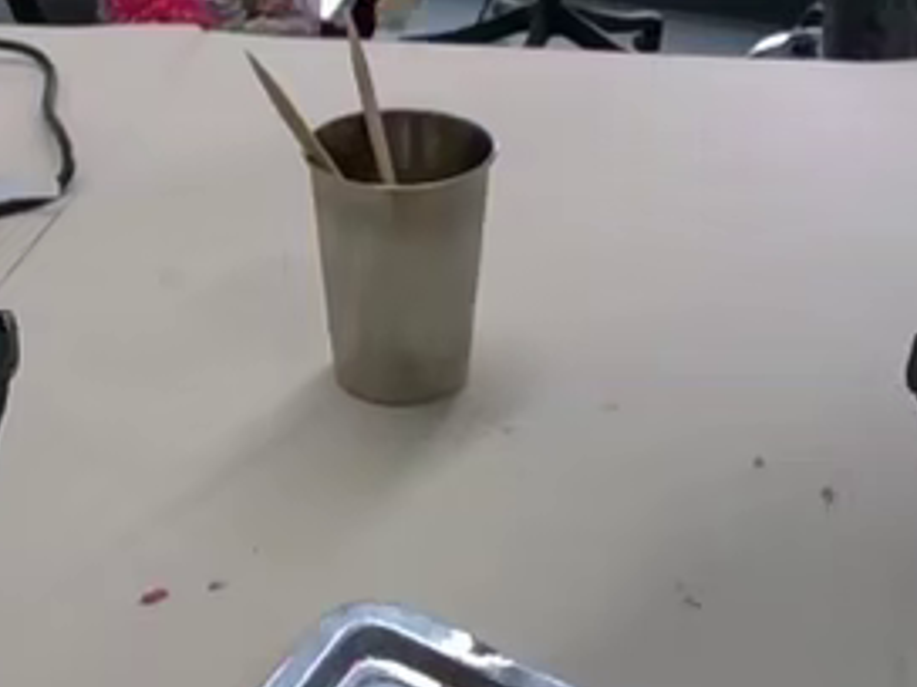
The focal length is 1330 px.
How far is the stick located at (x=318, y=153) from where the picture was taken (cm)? 42.2 cm.
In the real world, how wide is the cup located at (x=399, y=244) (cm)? About 5.0 cm, judging by the image.
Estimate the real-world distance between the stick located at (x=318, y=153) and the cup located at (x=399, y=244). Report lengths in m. Somewhere around 0.039 m.
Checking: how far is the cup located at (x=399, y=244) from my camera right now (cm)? Depth: 41.4 cm.
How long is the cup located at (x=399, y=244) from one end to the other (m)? 0.098 m or so.
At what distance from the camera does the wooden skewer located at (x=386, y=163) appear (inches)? Around 17.3 in.
